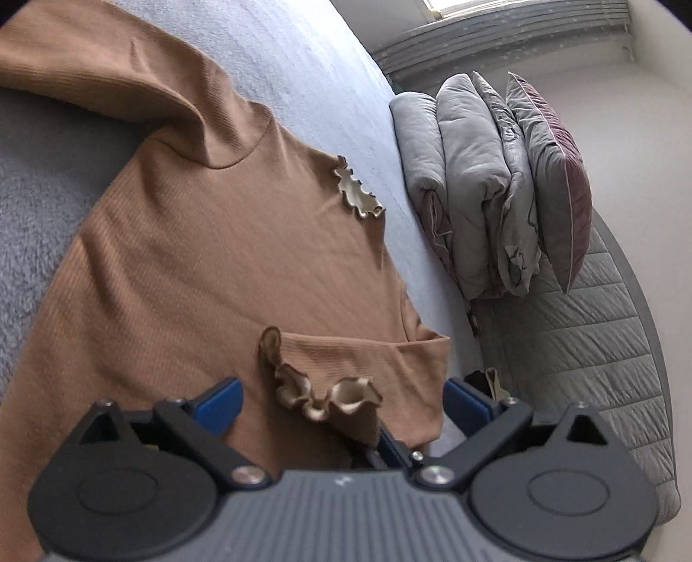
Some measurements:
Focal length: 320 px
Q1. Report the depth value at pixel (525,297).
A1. 0.928 m

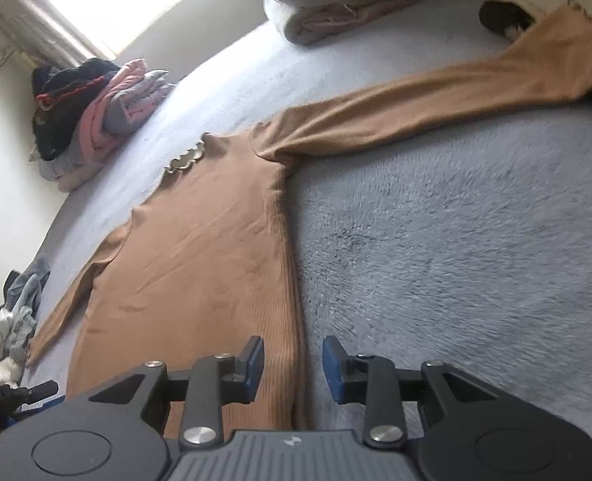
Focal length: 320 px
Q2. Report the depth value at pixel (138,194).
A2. 0.572 m

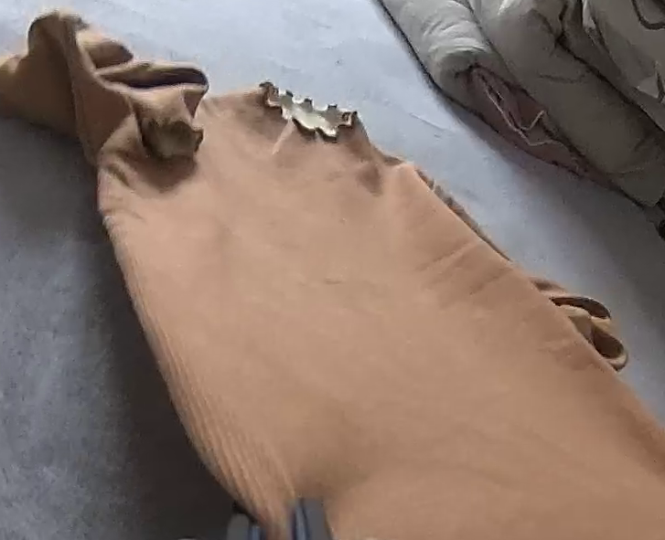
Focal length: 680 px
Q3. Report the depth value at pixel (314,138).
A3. 0.556 m

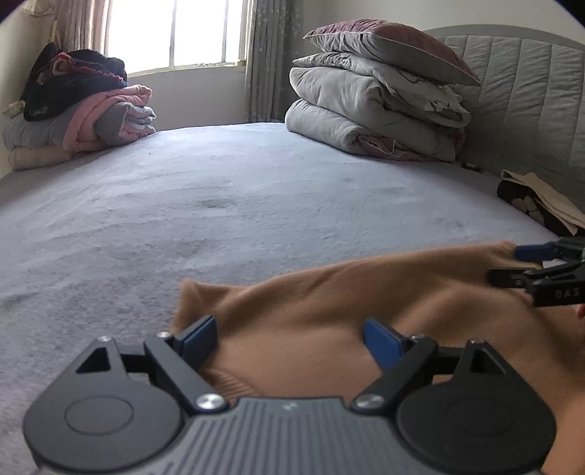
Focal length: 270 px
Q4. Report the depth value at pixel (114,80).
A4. 0.762 m

